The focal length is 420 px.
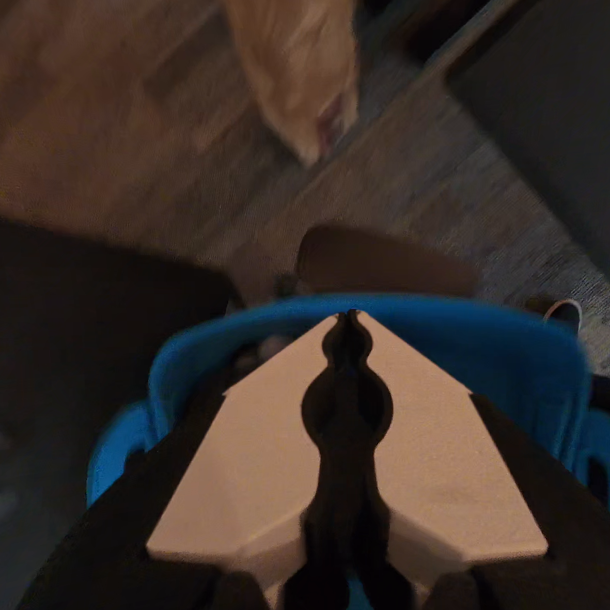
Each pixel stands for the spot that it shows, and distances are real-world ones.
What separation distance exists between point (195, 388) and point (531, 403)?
0.357 m

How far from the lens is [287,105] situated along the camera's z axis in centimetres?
95.7

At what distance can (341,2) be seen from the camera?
784 mm

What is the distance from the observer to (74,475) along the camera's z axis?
0.446 metres

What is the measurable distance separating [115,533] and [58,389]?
1.385 ft

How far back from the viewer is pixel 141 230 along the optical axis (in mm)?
1289

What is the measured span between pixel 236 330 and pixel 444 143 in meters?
1.036

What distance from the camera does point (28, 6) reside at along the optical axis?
4.472ft

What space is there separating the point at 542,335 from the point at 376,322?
0.926 ft

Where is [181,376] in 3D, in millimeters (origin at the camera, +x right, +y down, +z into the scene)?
(-118, 77, 420)

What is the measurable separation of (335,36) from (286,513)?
94.0cm

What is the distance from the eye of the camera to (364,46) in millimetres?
1244

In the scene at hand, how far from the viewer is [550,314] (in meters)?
1.103

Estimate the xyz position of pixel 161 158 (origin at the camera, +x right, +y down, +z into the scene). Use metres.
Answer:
(-0.388, -0.389, 1.293)

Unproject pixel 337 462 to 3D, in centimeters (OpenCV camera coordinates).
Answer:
(3.6, 16.9, 41.6)

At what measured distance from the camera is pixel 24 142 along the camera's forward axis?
52.95 inches

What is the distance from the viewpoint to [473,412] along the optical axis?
84 millimetres
